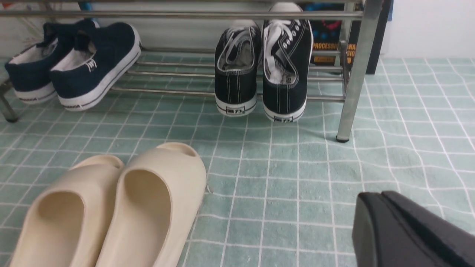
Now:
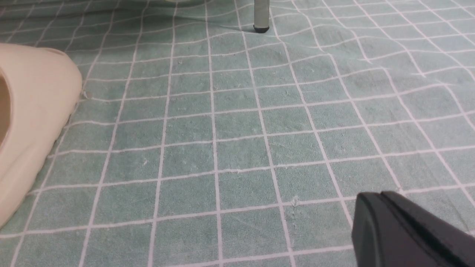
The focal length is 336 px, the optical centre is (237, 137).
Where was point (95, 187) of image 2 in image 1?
out of view
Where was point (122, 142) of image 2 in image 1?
[233, 237]
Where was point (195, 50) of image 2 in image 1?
[287, 154]
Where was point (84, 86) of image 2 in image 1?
[207, 180]
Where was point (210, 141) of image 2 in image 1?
[295, 250]
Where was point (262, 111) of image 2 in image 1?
[336, 228]
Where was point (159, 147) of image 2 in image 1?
[258, 247]
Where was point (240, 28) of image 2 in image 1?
[324, 135]
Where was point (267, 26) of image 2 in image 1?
[347, 138]
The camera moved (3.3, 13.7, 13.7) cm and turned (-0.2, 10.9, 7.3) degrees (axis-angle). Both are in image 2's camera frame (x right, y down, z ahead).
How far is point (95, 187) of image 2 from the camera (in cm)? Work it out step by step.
Match in image 1: out of view, so can't triangulate
Depth by eye ≈ 28.0 cm
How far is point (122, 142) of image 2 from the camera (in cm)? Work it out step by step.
Match in image 1: (233, 237)
Lens distortion: small
With the camera's turn undone = (233, 237) rotated by (0.2, -10.9, -7.3) degrees = (181, 241)
Disparity in y = 241 − 142 = 99 px
Pixels from centre = 241 − 137 = 104 px
Depth = (focal length × move down − pixels from centre × move ahead) ÷ disparity = (336 × 13.7 − 104 × 13.7) ÷ 99 = (4603.2 − 1424.8) ÷ 99 = 3178.4 ÷ 99 = 32.1 cm
